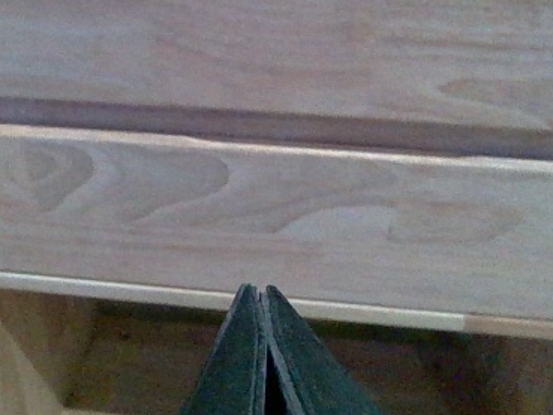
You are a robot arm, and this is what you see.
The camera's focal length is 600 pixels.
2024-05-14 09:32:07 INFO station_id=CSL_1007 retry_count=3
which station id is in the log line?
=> The station id is CSL_1007.
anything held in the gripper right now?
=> nothing, fingers look closed and empty
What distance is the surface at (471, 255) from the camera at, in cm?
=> 46.3 cm
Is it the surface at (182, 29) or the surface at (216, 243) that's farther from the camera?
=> the surface at (216, 243)
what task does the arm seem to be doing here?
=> It looks like it's approaching a wooden drawer unit, maybe to open or close a drawer.
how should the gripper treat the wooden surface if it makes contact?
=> gently, avoid scratching the wood
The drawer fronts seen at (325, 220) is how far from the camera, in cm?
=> 44.8 cm
